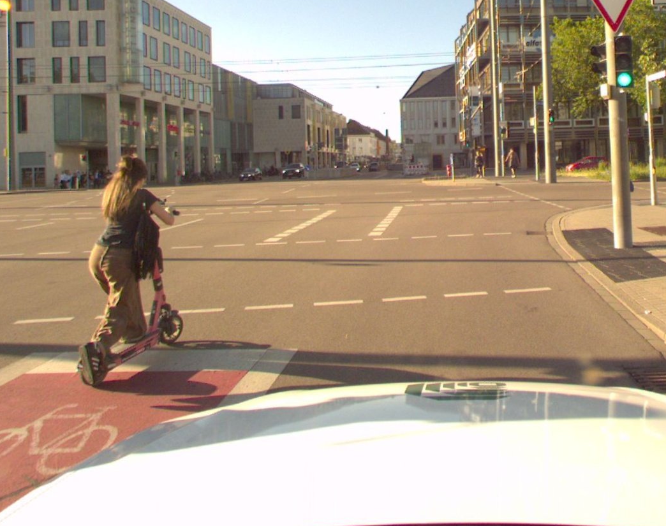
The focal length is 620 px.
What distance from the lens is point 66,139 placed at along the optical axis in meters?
64.5

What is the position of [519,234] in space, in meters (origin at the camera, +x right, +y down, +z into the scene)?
(3.51, -0.47, 11.22)

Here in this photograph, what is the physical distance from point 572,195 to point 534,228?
9.21m

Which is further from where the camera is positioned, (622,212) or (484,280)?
(622,212)

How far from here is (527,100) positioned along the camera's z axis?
59692 millimetres

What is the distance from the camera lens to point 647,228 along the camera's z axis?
1096 cm

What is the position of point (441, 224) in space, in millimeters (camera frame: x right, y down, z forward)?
(2386, -771, 13144)

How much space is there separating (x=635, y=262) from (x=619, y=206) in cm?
869

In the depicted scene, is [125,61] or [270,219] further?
[125,61]

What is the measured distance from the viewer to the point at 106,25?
205 feet

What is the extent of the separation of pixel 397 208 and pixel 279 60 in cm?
1723

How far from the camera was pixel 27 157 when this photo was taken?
6529cm

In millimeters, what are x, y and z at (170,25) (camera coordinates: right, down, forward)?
(-18897, -27735, 74470)

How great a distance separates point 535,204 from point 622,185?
8666 millimetres

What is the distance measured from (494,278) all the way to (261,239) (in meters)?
5.70

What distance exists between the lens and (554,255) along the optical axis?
8932 millimetres

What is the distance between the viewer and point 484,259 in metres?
8.80

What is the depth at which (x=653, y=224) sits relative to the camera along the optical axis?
450 inches

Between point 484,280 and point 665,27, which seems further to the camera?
point 665,27

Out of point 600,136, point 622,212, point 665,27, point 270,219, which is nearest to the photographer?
point 622,212

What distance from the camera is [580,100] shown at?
180ft

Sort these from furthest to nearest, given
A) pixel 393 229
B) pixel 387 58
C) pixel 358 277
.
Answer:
pixel 387 58 > pixel 393 229 > pixel 358 277

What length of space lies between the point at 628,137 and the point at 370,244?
205 ft
